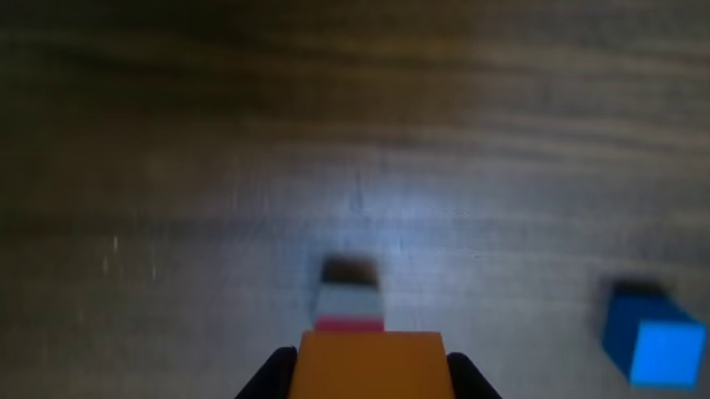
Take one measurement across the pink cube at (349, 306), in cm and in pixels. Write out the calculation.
Physical size ≈ 2.5 cm
Endpoints: (318, 306), (381, 306)
Size in pixels = 381 − 318 = 63 px
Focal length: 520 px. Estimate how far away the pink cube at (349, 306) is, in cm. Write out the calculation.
Distance = focal length × physical size ÷ size in pixels = 520 × 2.5 ÷ 63 = 20.6 cm
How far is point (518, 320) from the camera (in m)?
0.22
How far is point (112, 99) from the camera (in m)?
0.20
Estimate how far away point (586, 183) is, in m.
0.21
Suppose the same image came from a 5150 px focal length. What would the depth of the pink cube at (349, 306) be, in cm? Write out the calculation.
Distance = focal length × physical size ÷ size in pixels = 5150 × 2.5 ÷ 63 = 204.4 cm
